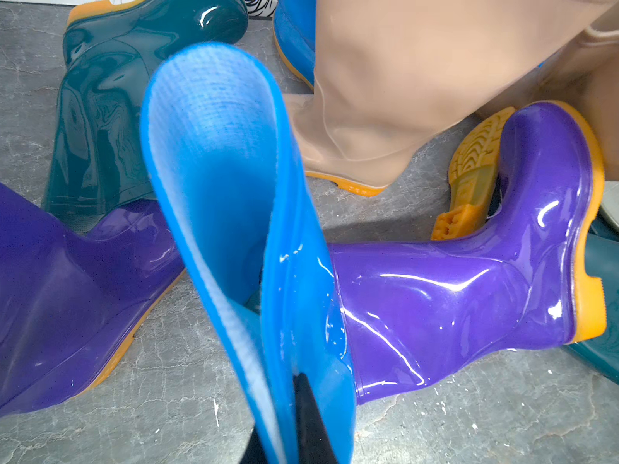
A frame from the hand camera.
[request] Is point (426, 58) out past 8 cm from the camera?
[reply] Yes.
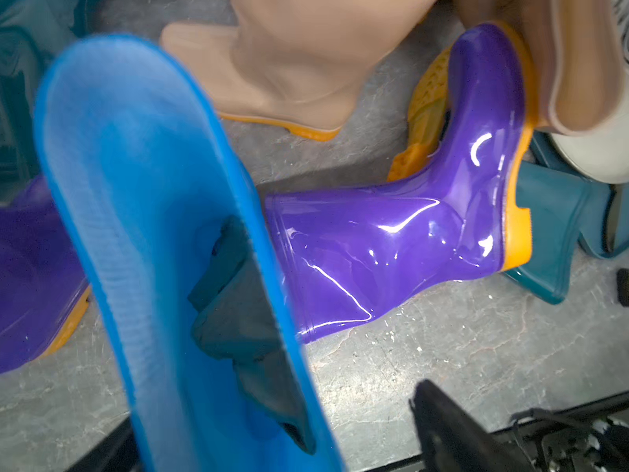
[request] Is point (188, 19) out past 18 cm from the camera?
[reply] Yes.
